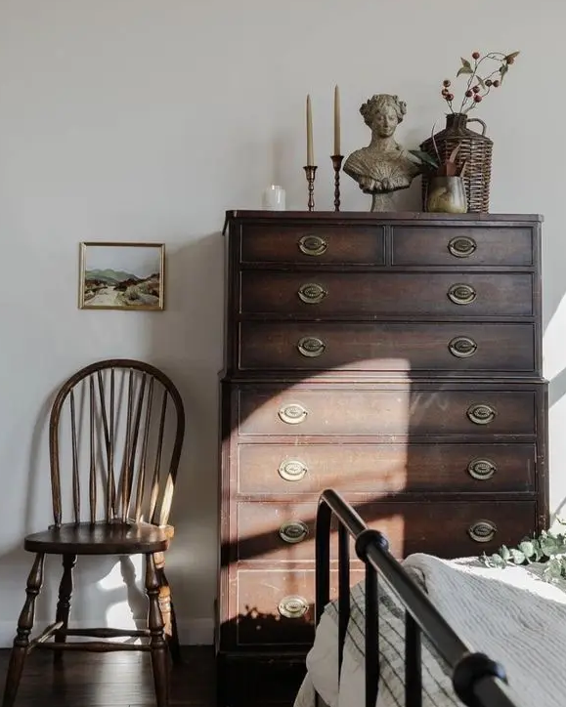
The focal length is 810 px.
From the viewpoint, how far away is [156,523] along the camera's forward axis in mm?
2929

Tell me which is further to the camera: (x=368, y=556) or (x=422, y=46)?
(x=422, y=46)

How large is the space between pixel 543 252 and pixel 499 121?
21.7 inches

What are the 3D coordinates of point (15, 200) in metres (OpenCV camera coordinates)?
(-1.03, -0.59, 3.09)

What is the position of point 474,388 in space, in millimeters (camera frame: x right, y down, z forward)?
(627, 114, 2667)

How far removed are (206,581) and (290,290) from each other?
1.23m

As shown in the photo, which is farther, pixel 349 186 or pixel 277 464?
pixel 349 186

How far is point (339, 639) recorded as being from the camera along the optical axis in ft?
4.85

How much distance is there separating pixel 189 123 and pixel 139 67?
0.96 feet

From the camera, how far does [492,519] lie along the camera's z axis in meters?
2.66

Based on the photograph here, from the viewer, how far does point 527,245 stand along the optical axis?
8.93ft

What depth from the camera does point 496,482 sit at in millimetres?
2669

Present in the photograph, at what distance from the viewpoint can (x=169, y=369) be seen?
3128 millimetres

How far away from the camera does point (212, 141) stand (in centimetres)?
316

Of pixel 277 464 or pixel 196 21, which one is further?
pixel 196 21

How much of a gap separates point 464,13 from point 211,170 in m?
1.19

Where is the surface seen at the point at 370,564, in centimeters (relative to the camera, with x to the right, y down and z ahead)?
(13, 31, 118)

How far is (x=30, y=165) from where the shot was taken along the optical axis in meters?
3.10

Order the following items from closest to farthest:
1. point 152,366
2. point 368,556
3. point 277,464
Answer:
point 368,556 < point 277,464 < point 152,366

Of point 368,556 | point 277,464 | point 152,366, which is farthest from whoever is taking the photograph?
point 152,366

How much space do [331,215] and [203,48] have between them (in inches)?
39.9

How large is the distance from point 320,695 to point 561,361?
2068 millimetres

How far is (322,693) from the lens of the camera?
4.95ft
